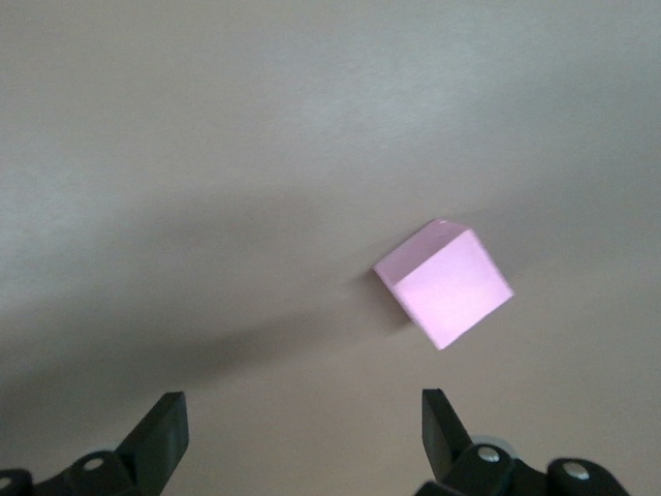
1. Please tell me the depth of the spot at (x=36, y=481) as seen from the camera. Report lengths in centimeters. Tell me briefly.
About 31.3 centimetres.
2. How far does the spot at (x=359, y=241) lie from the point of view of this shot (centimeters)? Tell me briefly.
Around 31.3 centimetres.
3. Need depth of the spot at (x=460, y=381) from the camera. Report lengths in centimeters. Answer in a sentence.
I'd estimate 35.0 centimetres.
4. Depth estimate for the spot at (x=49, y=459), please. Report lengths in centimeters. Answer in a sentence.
It's about 32.3 centimetres away.
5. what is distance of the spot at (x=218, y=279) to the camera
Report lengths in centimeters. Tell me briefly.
30.7 centimetres, roughly.
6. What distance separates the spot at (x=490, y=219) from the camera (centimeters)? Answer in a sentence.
The spot at (x=490, y=219) sits about 32.0 centimetres away.
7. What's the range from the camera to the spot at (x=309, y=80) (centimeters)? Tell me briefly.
About 28.3 centimetres.
